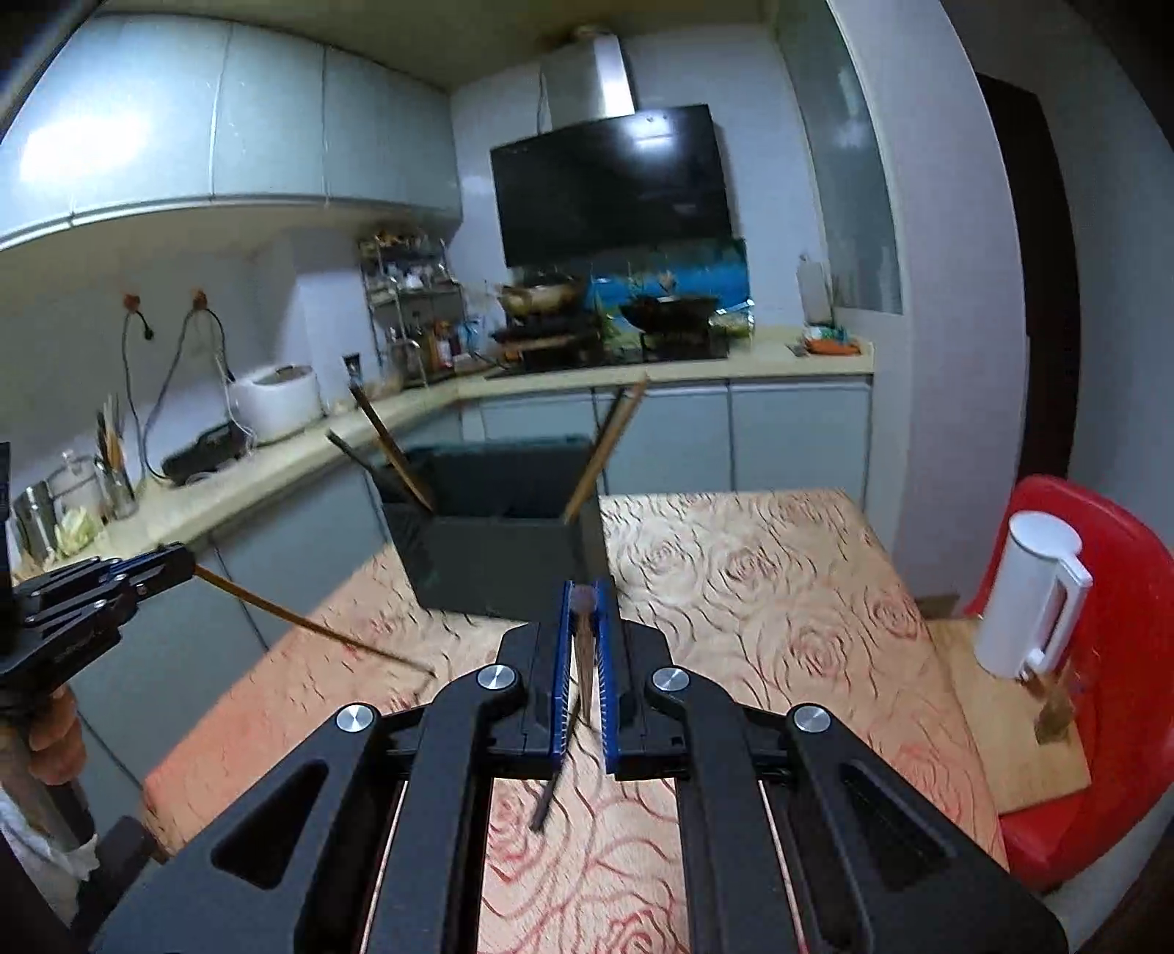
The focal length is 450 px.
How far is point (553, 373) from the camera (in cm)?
123.6
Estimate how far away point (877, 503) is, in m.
0.963
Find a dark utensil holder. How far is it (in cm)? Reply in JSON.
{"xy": [495, 551], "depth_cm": 39.2}
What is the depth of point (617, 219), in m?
1.380
